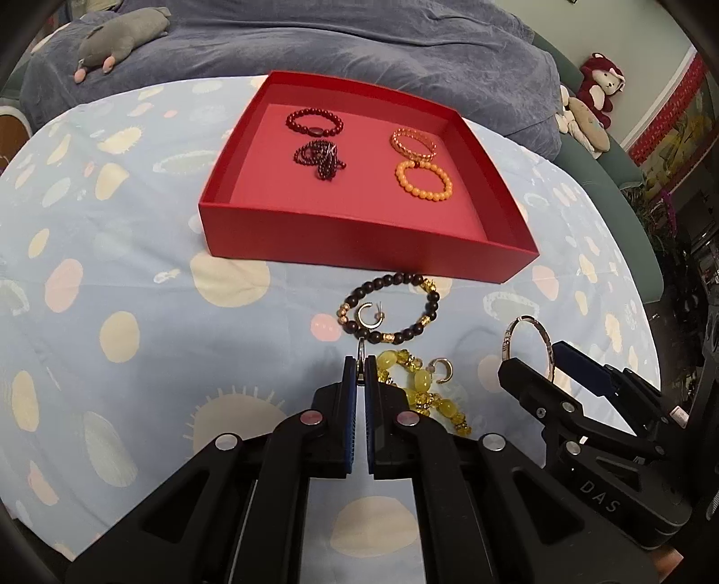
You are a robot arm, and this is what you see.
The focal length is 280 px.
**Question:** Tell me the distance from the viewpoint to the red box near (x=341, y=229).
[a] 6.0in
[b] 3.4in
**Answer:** [a] 6.0in

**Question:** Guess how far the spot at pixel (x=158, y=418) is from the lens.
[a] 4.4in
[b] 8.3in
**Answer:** [a] 4.4in

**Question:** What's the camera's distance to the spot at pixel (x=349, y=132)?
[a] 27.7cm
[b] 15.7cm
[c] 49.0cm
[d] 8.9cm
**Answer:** [a] 27.7cm

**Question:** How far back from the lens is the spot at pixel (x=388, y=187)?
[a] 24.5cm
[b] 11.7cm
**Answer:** [a] 24.5cm

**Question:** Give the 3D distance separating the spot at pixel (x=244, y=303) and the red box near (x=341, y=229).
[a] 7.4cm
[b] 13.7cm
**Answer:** [a] 7.4cm

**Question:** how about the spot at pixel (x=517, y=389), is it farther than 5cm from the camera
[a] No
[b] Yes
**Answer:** [b] Yes

